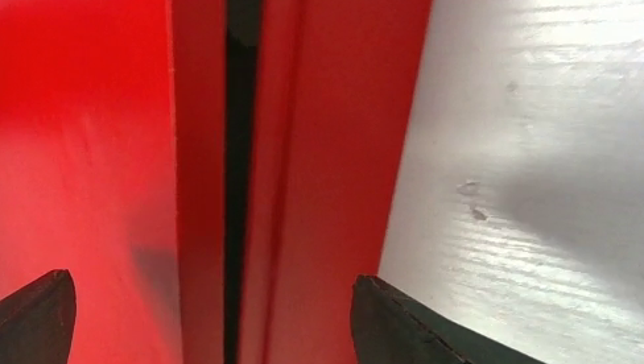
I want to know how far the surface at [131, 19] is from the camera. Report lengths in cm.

11.4 centimeters

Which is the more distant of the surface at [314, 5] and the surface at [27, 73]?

The surface at [27, 73]

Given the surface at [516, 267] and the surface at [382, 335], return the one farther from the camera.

The surface at [516, 267]

